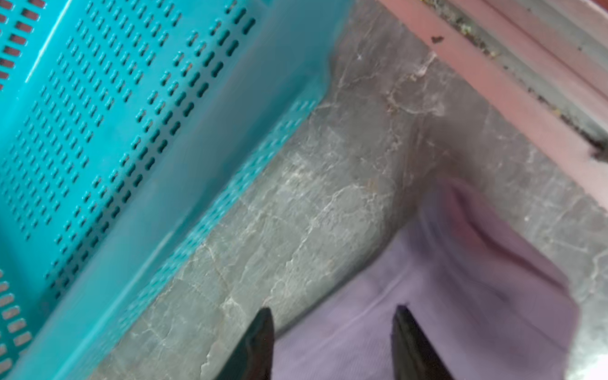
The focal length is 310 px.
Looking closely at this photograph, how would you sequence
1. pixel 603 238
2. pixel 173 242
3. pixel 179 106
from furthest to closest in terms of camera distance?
pixel 179 106 → pixel 603 238 → pixel 173 242

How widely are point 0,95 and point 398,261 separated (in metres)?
0.318

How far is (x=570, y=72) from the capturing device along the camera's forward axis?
0.428 ft

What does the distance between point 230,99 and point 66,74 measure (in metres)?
0.256

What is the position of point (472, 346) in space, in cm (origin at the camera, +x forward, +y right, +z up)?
(13.9, 7.5, -6.4)

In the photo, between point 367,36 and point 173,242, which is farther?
point 367,36

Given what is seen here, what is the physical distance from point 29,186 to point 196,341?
18.8 cm

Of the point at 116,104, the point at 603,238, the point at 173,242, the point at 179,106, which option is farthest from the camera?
the point at 116,104

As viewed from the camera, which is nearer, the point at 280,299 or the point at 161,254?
the point at 161,254

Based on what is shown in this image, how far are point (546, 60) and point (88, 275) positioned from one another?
0.627 ft

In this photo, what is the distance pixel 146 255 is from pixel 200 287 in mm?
146

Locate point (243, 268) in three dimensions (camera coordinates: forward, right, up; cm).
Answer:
(19.1, -3.5, -4.2)

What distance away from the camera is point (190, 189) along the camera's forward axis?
0.206ft

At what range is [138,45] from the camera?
207mm

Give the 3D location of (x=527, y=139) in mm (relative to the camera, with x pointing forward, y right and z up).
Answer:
(123, 96, 20)

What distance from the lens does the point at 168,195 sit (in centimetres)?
6.5

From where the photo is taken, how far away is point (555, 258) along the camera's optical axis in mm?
123

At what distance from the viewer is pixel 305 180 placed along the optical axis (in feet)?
0.554

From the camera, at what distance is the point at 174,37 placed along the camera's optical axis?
0.637 feet

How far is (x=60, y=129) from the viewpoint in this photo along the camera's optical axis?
24.8cm

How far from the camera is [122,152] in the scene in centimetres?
22.3

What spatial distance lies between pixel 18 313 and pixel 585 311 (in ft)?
1.162

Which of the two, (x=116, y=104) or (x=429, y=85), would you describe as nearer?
(x=429, y=85)
